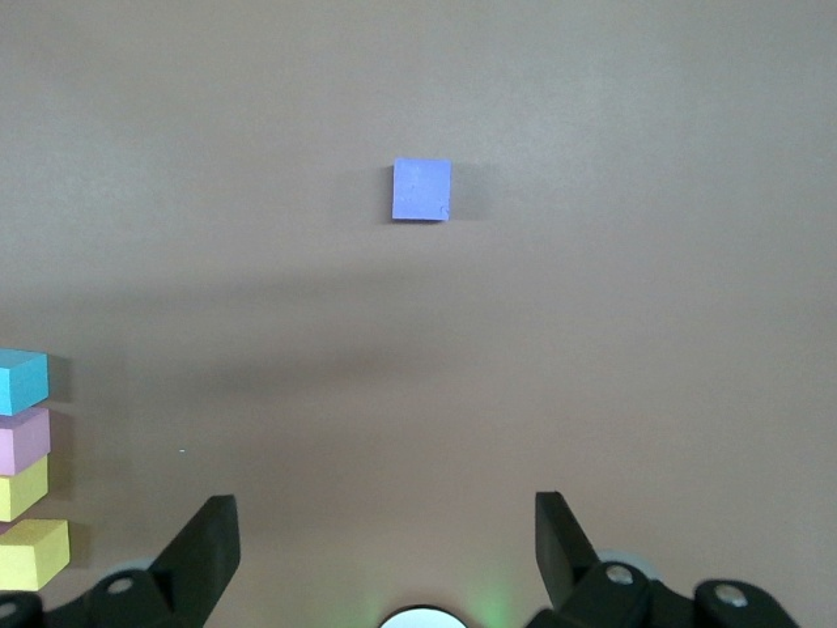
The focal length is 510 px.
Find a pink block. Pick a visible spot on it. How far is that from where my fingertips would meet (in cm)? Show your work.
Where the fingertips would meet: pixel (388, 500), depth ≈ 16.4 cm
Pink block: pixel (24, 431), depth ≈ 62.1 cm
Forward = object depth - fingertip depth = 62.1 - 16.4 = 45.7 cm
Right of the fingertips ≈ -48.2 cm
Down from the fingertips ≈ 8.3 cm
Straight-line distance = sqrt(forward^2 + right^2 + down^2) = sqrt(45.7^2 + (-48.2)^2 + 8.3^2) = 66.9 cm
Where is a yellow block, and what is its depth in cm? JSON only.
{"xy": [35, 543], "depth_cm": 65.0}
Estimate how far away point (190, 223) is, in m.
0.600
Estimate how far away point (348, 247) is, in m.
0.604
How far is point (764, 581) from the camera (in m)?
0.693
